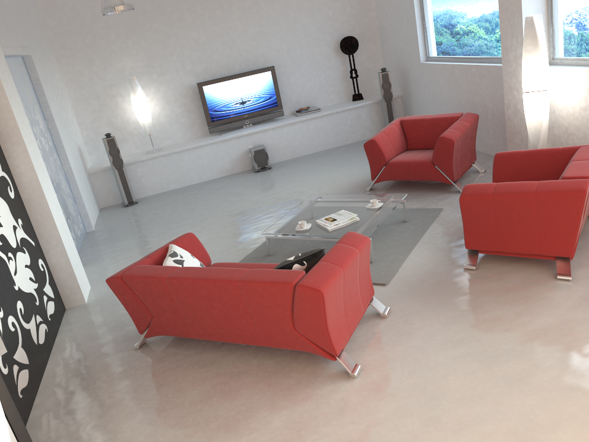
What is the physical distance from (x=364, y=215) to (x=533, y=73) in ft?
7.30

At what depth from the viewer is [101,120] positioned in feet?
29.0

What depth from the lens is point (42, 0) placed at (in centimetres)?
812

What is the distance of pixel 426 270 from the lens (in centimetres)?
452

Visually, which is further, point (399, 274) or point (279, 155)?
point (279, 155)

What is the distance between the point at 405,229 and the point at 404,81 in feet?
14.8

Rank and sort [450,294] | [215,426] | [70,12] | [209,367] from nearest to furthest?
[215,426], [209,367], [450,294], [70,12]

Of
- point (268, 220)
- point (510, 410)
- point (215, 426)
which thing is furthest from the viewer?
point (268, 220)

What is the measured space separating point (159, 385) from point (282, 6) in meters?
7.21

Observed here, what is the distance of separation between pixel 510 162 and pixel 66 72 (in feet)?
23.0

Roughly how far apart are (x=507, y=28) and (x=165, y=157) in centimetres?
543

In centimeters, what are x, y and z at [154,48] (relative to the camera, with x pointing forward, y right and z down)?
(870, -233, -286)

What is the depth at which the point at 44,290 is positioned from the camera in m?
4.77

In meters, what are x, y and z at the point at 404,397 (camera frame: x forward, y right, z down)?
(3.14, 0.65, 1.05)

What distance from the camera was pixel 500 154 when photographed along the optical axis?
4.91 meters

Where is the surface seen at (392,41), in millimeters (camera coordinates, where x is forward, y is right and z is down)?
(9118, 1703, -3103)

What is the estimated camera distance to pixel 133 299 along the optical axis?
393 cm

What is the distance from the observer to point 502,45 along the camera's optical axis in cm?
599

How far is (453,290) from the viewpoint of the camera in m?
4.13

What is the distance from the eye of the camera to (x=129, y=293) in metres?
3.90

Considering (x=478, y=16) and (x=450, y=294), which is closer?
(x=450, y=294)

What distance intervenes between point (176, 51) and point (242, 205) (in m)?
3.28

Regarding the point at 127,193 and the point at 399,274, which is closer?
the point at 399,274
